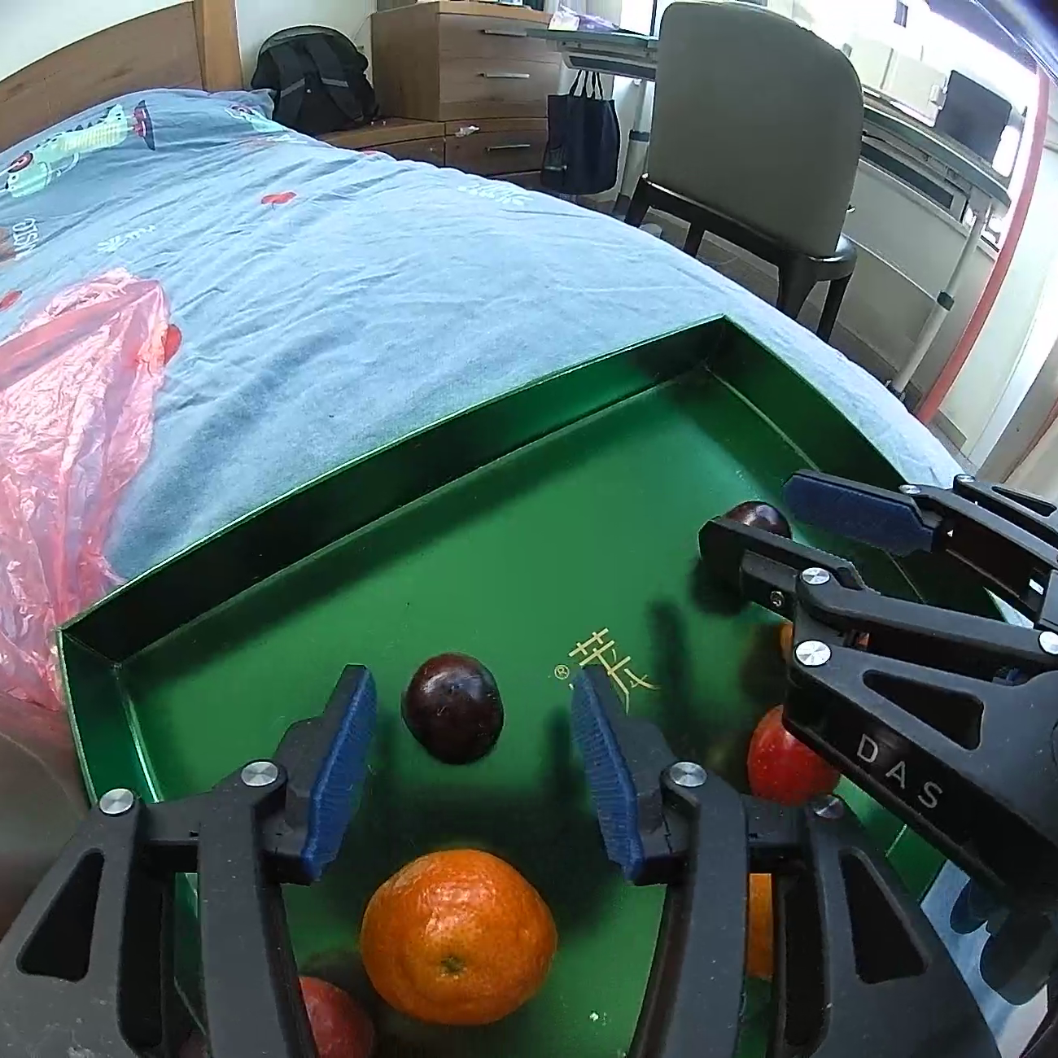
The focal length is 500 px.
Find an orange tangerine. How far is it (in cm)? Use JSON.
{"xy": [458, 944], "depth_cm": 7.5}
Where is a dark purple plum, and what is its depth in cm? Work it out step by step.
Position in the image: (453, 706)
Opposite edges: (419, 745), (491, 673)
Apparent size = √((491 - 419)² + (745 - 673)²) = 102 px
Physical size ≈ 2.6 cm
Distance from the camera = focal length · physical size / apparent size = 500 · 2.6 / 102 = 12.7 cm
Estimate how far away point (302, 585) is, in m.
0.157
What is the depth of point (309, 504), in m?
0.146
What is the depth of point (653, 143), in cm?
67.4
